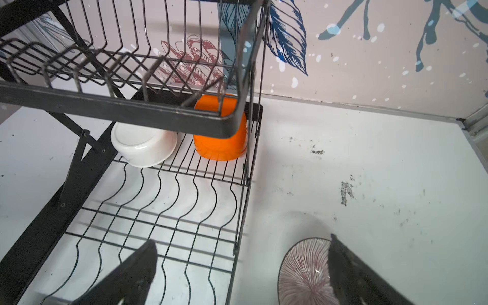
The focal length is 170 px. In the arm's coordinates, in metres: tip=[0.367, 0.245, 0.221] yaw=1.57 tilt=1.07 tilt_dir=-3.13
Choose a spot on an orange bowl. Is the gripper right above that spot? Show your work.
Orange bowl: pixel (219, 149)
Going straight down, the gripper lands at: (242, 266)
Error right in the picture ≈ -0.041 m
Error up in the picture ≈ 0.166 m
Picture right, in the arm's axes = (cos(yaw), sin(yaw)) = (cos(1.57), sin(1.57)) = (0.001, 1.000)
Picture up, in the arm's axes = (-sin(yaw), cos(yaw)) = (-1.000, 0.001)
Move = error right · picture right + error up · picture up = -0.041 · (0.001, 1.000) + 0.166 · (-1.000, 0.001) = (-0.166, -0.041) m
Goal = tip + move = (0.367, 0.245) + (-0.166, -0.041) = (0.201, 0.204) m
Length of the move = √((-0.166)² + (-0.041)²) = 0.171 m
Lined up (within 0.02 m)? 0.171 ≥ 0.02, so no
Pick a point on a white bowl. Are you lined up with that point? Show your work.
White bowl: pixel (146, 145)
Going straight down, the gripper lands at: (242, 266)
Error right in the picture ≈ -0.164 m
Error up in the picture ≈ 0.162 m
Picture right, in the arm's axes = (cos(yaw), sin(yaw)) = (cos(1.57), sin(1.57)) = (0.001, 1.000)
Picture up, in the arm's axes = (-sin(yaw), cos(yaw)) = (-1.000, 0.001)
Move = error right · picture right + error up · picture up = -0.164 · (0.001, 1.000) + 0.162 · (-1.000, 0.001) = (-0.162, -0.164) m
Goal = tip + move = (0.367, 0.245) + (-0.162, -0.164) = (0.205, 0.081) m
Length of the move = √((-0.162)² + (-0.164)²) = 0.231 m
Lined up (within 0.02 m)? 0.231 ≥ 0.02, so no
